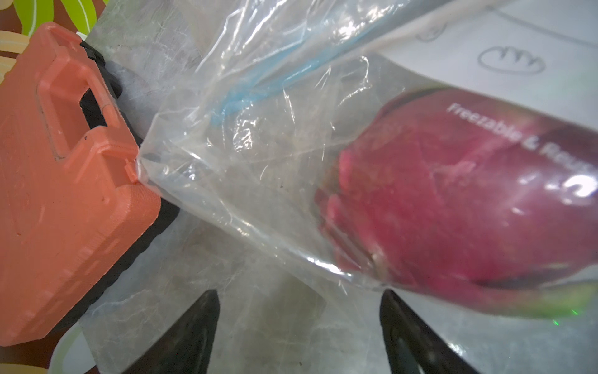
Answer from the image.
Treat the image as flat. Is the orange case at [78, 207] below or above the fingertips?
above
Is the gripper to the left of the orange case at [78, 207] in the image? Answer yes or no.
no
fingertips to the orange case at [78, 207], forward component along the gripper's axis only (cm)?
8.3 centimetres
